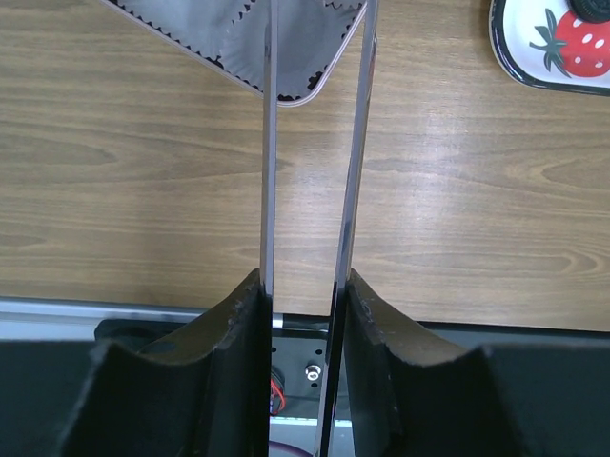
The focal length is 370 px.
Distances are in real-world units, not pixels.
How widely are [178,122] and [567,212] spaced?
29.9cm

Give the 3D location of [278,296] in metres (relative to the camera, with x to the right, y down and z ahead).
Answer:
(-0.025, 0.055, 0.313)

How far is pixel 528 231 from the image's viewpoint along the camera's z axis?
0.968 feet

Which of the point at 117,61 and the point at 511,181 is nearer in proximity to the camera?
the point at 117,61

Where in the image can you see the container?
[305,57]

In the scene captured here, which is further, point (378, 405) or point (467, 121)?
point (467, 121)

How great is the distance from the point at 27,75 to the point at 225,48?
136mm

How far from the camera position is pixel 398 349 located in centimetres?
7.0

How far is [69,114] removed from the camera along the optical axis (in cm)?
24.6

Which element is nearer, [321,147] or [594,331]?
[321,147]

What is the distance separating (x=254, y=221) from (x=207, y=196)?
0.039 meters

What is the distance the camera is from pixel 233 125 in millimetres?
253

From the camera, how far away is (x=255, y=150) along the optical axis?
10.25 inches

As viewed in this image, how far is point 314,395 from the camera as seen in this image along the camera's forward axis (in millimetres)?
354

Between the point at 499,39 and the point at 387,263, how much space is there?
0.170 meters

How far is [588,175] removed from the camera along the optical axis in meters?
0.277

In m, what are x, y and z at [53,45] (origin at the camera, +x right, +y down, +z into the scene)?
(-0.158, -0.115, 0.228)

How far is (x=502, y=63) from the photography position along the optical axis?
0.743 feet
